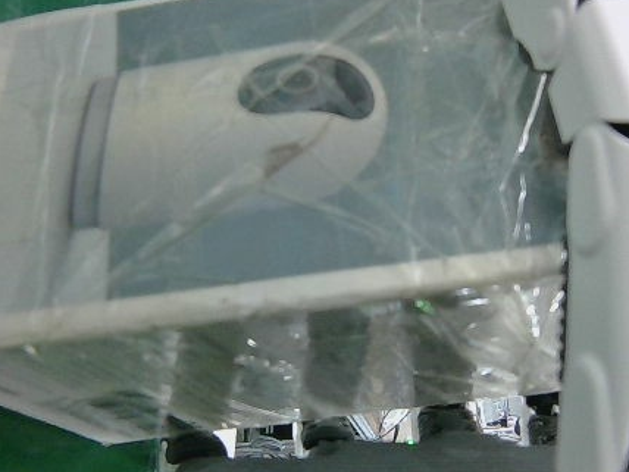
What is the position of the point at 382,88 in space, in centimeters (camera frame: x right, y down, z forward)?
(1.1, -2.3, 10.8)

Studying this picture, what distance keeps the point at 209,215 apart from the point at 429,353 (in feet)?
0.152

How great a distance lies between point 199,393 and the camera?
0.137 meters

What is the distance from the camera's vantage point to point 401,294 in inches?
3.75

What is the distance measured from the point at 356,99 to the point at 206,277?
3.6 centimetres

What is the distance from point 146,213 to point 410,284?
4.4cm

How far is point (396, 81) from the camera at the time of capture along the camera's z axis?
10.8 centimetres

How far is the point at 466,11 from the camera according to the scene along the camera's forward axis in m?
0.110

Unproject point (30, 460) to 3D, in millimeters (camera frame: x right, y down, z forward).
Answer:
(-73, 58, 180)

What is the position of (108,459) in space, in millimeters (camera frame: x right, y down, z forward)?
(-65, 70, 218)

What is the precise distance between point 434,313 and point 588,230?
0.100 feet

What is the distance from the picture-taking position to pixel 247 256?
0.103 metres

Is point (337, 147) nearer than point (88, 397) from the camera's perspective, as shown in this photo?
Yes

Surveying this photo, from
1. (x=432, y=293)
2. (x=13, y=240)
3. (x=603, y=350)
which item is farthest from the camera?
(x=13, y=240)

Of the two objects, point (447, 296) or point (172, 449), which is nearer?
point (447, 296)

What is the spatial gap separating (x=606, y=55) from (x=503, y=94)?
2.1 cm

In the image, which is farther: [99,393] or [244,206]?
[99,393]

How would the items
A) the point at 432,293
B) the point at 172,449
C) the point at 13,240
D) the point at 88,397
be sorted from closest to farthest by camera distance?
1. the point at 432,293
2. the point at 13,240
3. the point at 88,397
4. the point at 172,449

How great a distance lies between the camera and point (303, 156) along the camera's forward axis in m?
0.106

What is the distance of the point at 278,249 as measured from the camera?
102mm

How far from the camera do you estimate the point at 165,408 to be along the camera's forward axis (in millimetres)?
149

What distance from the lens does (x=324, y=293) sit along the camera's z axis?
0.097 meters
